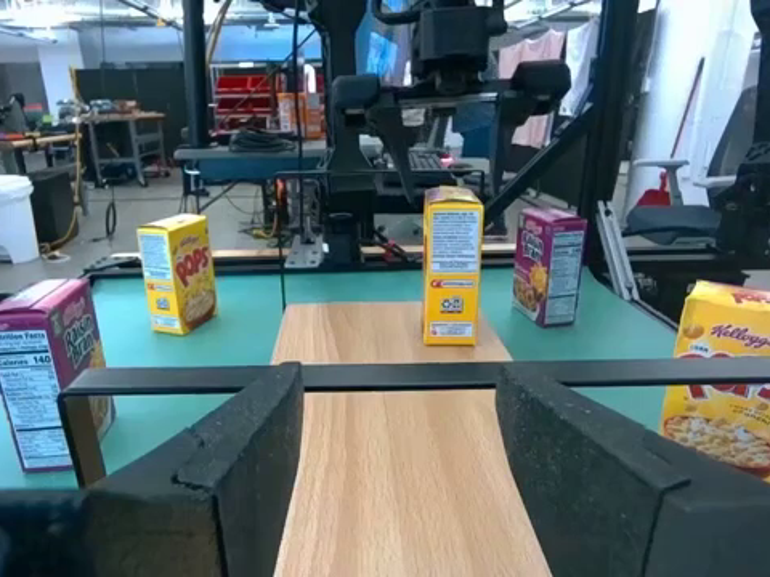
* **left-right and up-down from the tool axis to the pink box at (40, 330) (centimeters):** left 21.4, down 8.1
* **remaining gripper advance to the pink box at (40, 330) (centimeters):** 20.8
